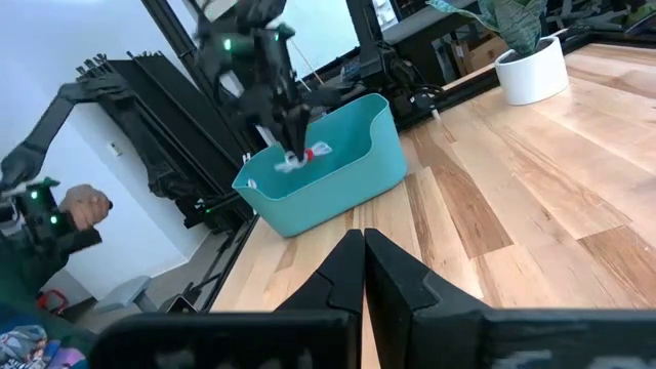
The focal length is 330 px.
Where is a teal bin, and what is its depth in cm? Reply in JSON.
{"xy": [297, 198], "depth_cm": 48.2}
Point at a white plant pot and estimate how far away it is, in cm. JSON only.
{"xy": [534, 78], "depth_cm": 51.1}
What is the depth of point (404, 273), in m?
0.072
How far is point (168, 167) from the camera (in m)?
0.834
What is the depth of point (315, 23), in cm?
286.2
